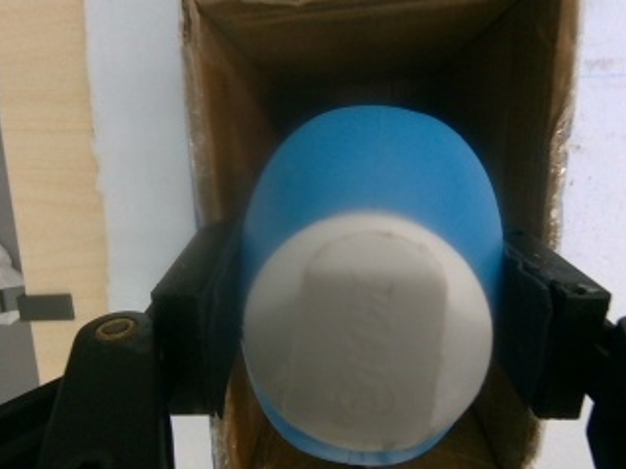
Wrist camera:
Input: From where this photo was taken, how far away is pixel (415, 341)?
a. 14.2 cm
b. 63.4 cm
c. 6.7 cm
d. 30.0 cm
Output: c. 6.7 cm
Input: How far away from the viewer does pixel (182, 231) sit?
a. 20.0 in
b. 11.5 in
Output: b. 11.5 in
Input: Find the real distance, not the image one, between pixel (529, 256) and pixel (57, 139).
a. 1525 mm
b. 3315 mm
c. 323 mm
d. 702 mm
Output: c. 323 mm
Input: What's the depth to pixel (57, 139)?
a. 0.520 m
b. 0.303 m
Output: b. 0.303 m
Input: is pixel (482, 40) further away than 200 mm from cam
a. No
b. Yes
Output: a. No
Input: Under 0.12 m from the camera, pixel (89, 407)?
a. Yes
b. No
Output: a. Yes
